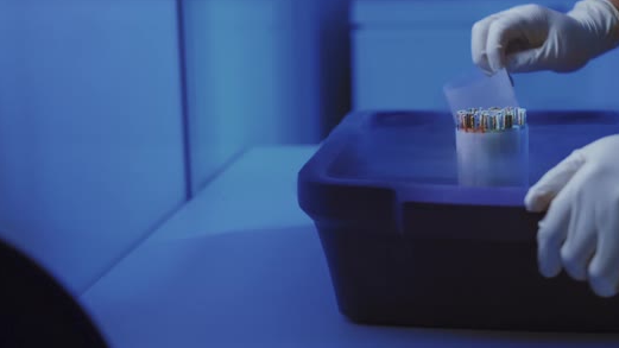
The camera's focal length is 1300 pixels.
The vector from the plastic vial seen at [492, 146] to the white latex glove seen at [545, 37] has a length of 0.3 metres.
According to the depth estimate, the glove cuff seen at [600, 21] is 1.5 metres from the camera.
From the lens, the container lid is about 1.3 metres away.
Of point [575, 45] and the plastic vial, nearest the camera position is the plastic vial.
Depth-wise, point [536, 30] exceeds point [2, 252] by 0.6 metres.
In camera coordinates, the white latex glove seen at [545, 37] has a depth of 1.4 metres.
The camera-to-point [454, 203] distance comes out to 1.0 metres.
